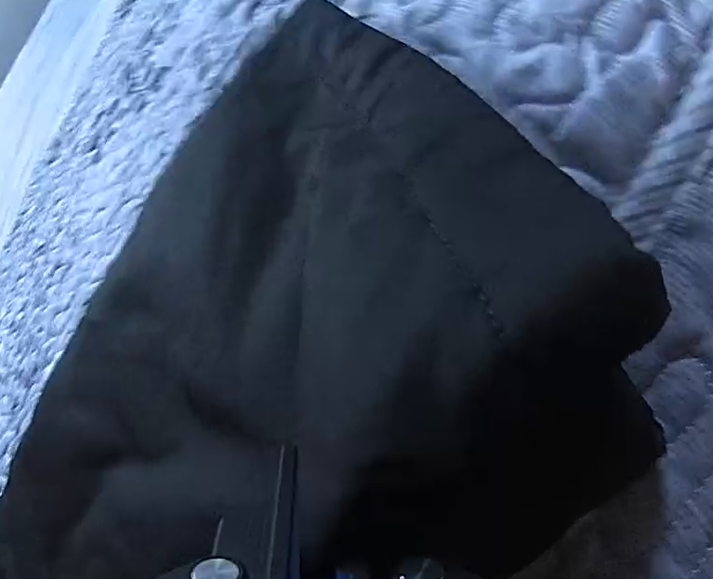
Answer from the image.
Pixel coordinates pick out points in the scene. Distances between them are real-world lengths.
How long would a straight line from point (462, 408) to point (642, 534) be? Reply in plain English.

Approximately 58 millimetres.

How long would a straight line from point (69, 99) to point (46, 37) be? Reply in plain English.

Approximately 544 millimetres.

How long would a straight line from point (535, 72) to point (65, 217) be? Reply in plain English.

Approximately 433 millimetres.

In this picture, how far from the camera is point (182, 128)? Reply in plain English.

Depth: 315 millimetres.

